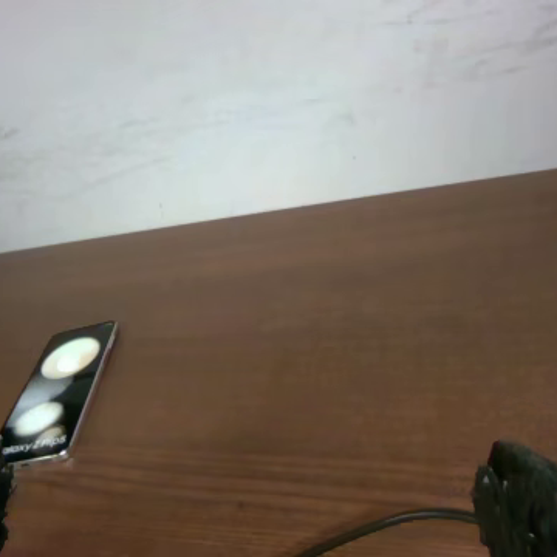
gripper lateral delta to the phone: 0.160 meters to the left.
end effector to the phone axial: 0.227 meters.
